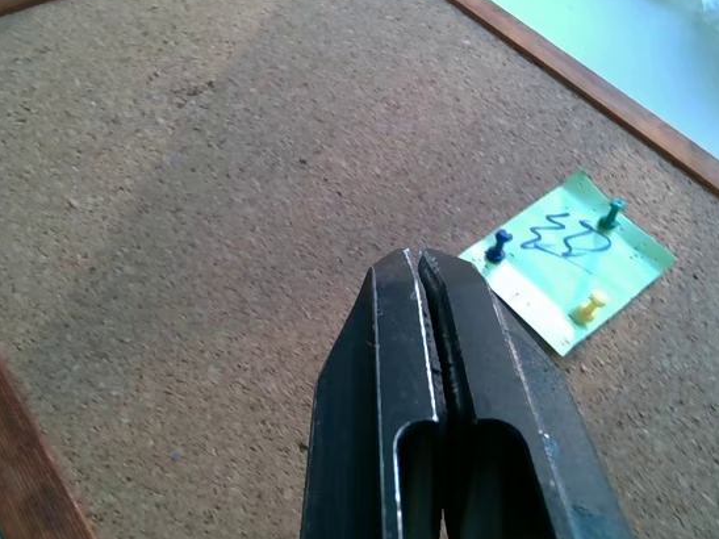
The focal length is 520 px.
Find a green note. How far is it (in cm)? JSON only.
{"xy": [569, 259], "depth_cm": 20.5}
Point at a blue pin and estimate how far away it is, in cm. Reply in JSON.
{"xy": [497, 247], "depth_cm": 20.0}
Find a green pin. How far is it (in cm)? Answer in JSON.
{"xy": [611, 210], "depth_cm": 21.5}
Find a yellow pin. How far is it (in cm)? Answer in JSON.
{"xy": [589, 306], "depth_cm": 19.4}
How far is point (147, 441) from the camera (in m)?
0.157
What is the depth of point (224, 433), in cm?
15.8
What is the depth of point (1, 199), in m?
0.195
